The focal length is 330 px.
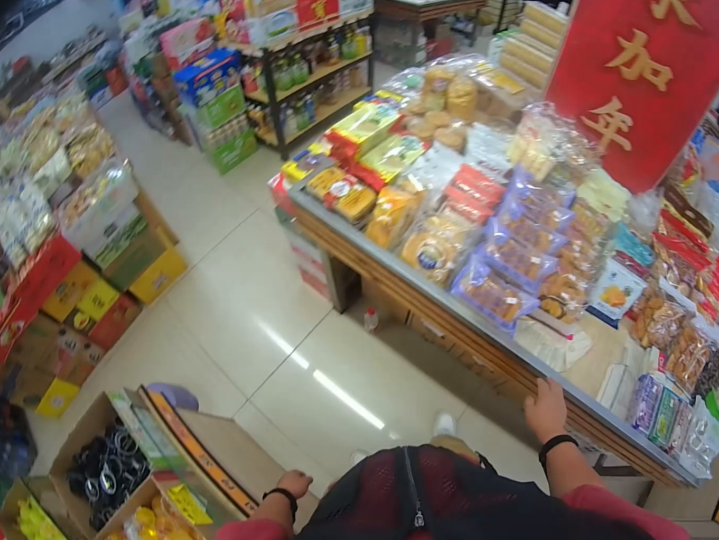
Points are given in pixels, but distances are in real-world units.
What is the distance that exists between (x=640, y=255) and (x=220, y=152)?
2190mm

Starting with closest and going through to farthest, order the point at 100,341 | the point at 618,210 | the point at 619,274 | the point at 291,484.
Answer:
the point at 291,484 → the point at 619,274 → the point at 618,210 → the point at 100,341

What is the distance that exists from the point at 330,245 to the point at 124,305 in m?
1.249

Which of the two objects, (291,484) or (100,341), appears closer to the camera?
(291,484)

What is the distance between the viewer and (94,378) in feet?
4.103

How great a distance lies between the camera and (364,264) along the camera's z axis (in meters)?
0.882

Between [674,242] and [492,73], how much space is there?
88.2 cm

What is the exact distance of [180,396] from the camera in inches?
46.51

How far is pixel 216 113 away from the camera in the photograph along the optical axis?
1.611 m

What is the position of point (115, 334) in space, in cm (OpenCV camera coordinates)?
(-132.1, 33.8, 135.9)

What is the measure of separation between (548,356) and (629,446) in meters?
0.380

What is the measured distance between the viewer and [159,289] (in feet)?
4.922

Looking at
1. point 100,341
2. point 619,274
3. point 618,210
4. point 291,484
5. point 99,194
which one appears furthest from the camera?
point 100,341

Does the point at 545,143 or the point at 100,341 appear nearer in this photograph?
the point at 545,143

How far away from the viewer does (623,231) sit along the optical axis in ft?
2.380

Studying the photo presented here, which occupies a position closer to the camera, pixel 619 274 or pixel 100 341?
pixel 619 274

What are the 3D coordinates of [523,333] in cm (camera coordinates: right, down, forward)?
(41.2, 16.0, 73.7)

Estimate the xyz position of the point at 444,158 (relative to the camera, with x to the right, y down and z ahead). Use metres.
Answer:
(0.236, -0.312, 0.852)

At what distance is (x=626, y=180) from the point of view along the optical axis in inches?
30.10

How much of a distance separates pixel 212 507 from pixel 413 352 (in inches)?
44.06

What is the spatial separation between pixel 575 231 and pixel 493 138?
0.370 m

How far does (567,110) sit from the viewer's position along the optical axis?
78.8cm

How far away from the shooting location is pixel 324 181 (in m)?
0.858
